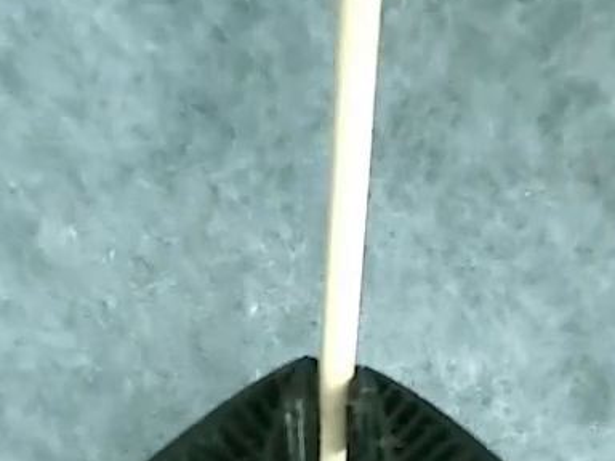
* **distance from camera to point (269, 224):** 0.14 metres
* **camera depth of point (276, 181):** 0.13 metres
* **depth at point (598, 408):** 0.14 metres
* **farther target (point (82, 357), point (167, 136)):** point (82, 357)
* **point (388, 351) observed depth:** 0.14 metres
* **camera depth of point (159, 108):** 0.13 metres
